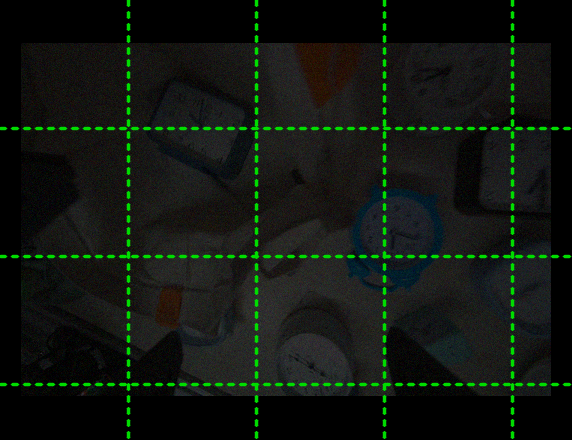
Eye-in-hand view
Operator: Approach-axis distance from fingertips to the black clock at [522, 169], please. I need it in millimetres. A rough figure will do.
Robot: 181 millimetres or so.
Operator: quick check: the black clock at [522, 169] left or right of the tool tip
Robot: My answer: right.
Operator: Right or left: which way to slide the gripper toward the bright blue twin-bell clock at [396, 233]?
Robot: right
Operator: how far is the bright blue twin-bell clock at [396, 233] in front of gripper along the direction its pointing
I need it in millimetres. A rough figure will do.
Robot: Approx. 174 millimetres.
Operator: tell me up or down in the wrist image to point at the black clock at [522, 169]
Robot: It has to go up to point at the black clock at [522, 169].
